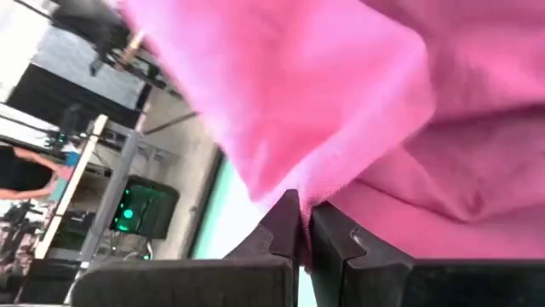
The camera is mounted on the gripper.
How far off is pixel (146, 201) from pixel (123, 223)? In centimeters, please. No need to be exact. Use a full sentence.
The distance from pixel (123, 223) to pixel (146, 201) is 25 centimetres.

What is the Euclidean distance between pixel (147, 237) and pixel (268, 68)? In centimeters, please. No need to be exact. Use a full sentence.
In the real scene, pixel (147, 237) and pixel (268, 68) are separated by 253 centimetres, point to point.

Work out how far pixel (239, 78) is from the camera's viewpoint. In centimeters, please. No need to be exact. Use a full sentence.
Pixel (239, 78) appears at a camera distance of 14 centimetres.

